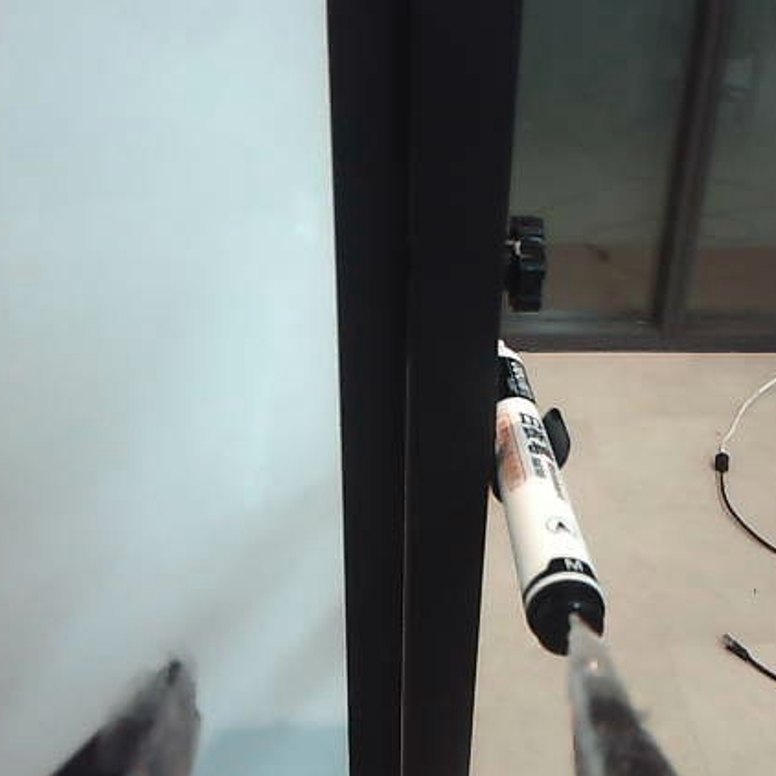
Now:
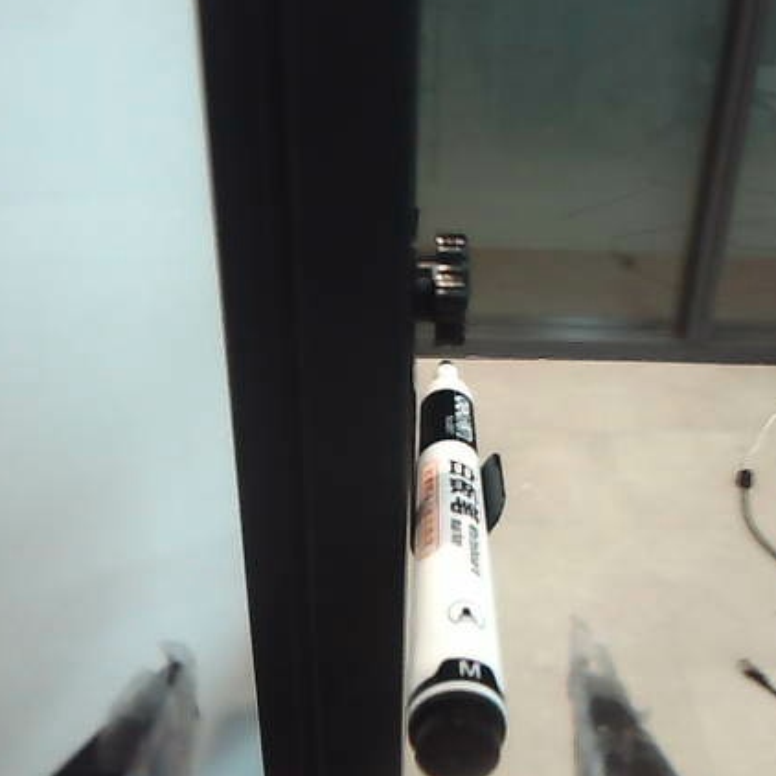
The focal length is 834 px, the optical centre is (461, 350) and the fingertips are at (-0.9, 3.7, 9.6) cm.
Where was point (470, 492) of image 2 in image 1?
[541, 438]
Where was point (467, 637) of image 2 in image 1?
[566, 542]
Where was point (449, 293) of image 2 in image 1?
[530, 265]
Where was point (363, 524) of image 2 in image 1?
[456, 466]
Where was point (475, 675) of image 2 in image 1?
[579, 569]
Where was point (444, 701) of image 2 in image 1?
[557, 588]
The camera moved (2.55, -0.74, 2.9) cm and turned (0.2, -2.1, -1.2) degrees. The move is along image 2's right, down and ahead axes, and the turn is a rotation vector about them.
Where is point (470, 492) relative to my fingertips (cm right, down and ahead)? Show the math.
Match in image 1: (541, 438)
Lens distortion: small
With the camera's turn undone = (541, 438) rotated by (-0.2, 2.1, 1.2) degrees = (570, 443)
Disparity in x = 570 - 470 = 100 px
Pixels from centre = 570 - 461 = 109 px
Depth = (focal length * move right - pixels from centre * move ahead) / disparity = (834 * 2.55 - 109 * 2.9) / 100 = (2126.7 - 316.1) / 100 = 1810.6 / 100 = 18.1 cm
Right of the camera = (x - centre x) * depth / focal length = (470 - 461) * 18.1 / 834 = 0.2 cm
Down from the camera = (y - centre y) * depth / focal length = (492 - 350) * 18.1 / 834 = 3.1 cm
From the fingertips = (right, down, depth) - fingertips = (0.2, 3.1, 18.1) - (-0.9, 3.7, 9.6) = (1.1, -0.6, 8.5) cm
If I closed now, would that point be between the fingertips? no
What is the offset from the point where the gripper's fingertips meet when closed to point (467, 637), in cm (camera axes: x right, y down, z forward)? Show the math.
Match in image 1: (566, 542)
Lens distortion: small
With the camera's turn undone = (566, 542) rotated by (-0.2, 2.1, 1.2) degrees = (593, 549)
Disparity in x = 593 - 467 = 126 px
Pixels from centre = 593 - 461 = 132 px
Depth = (focal length * move right - pixels from centre * move ahead) / disparity = (834 * 2.55 - 132 * 2.9) / 126 = (2126.7 - 382.8) / 126 = 1743.9 / 126 = 13.8 cm
Right of the camera = (x - centre x) * depth / focal length = (467 - 461) * 13.8 / 834 = 0.1 cm
Down from the camera = (y - centre y) * depth / focal length = (637 - 350) * 13.8 / 834 = 4.7 cm
From the fingertips = (right, down, depth) - fingertips = (0.1, 4.7, 13.8) - (-0.9, 3.7, 9.6) = (1.0, 1.0, 4.2) cm
If I closed now, would that point be between the fingertips? no
